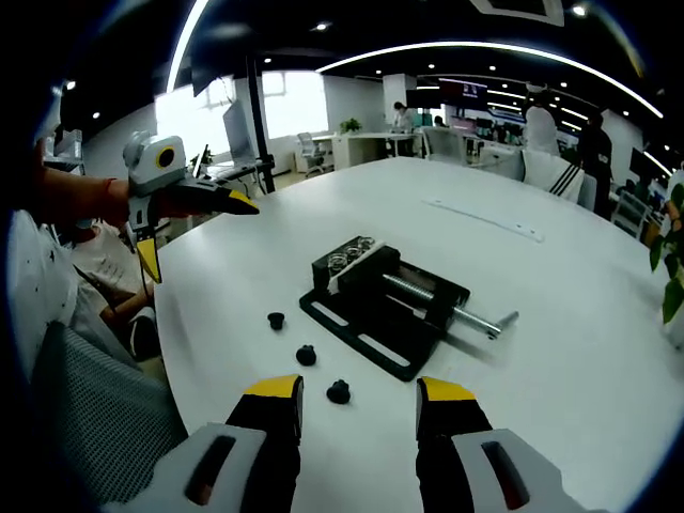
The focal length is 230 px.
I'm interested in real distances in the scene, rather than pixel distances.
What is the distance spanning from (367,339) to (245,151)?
2.520 feet

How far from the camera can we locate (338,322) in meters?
0.233

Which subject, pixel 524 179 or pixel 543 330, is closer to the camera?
pixel 543 330

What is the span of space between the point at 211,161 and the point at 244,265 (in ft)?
10.058

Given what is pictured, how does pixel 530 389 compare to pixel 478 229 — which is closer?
pixel 530 389

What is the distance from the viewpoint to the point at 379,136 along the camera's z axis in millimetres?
2928

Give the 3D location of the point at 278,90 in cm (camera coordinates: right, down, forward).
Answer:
(-148.8, -364.5, 330.0)

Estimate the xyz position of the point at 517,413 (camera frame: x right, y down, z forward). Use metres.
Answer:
(0.140, 0.120, 0.125)

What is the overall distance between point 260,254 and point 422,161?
90.8cm

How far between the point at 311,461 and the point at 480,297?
245mm

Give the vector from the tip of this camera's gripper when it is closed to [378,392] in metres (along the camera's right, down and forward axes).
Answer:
(0.018, 0.038, 0.042)

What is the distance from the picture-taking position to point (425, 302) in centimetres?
20.3

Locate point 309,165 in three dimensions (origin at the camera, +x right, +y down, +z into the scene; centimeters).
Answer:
(-80.0, -198.1, 385.0)

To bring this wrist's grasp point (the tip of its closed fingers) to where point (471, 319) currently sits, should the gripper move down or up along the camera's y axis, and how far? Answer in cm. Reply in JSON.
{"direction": "up", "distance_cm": 2.1}

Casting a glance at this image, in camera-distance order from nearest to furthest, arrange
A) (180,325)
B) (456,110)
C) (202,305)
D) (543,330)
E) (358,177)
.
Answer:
(543,330)
(180,325)
(202,305)
(358,177)
(456,110)

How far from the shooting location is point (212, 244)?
1.383ft

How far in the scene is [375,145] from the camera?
143.88 inches

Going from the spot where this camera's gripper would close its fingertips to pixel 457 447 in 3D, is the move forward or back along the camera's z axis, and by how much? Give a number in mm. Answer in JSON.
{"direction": "back", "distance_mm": 78}

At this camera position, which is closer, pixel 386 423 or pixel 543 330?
pixel 386 423

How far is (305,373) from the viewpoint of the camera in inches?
7.34

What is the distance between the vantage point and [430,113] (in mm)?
2917

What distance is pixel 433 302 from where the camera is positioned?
195mm

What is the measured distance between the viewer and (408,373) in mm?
173

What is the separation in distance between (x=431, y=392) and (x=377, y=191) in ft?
1.850

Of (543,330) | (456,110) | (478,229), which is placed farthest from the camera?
(456,110)

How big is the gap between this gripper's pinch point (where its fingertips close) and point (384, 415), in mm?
60
